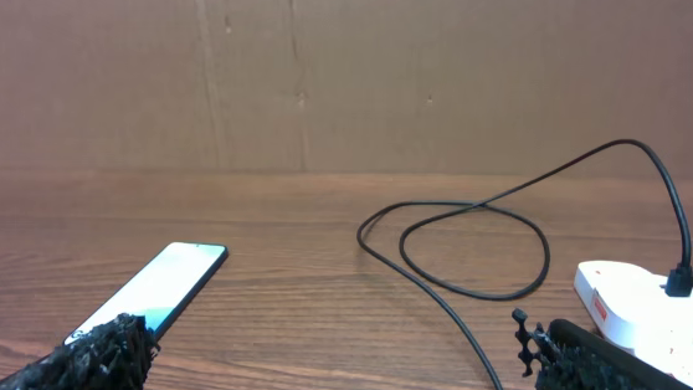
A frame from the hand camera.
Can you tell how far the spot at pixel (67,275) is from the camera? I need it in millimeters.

About 433 mm.

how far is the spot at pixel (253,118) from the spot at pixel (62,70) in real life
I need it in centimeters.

Estimated: 32.4 cm.

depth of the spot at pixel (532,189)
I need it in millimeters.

548 mm from the camera.

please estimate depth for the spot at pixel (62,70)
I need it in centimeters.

Roughly 64.4 cm.

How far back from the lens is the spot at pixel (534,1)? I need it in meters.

Approximately 0.502 m.

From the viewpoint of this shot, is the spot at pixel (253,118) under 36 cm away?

No

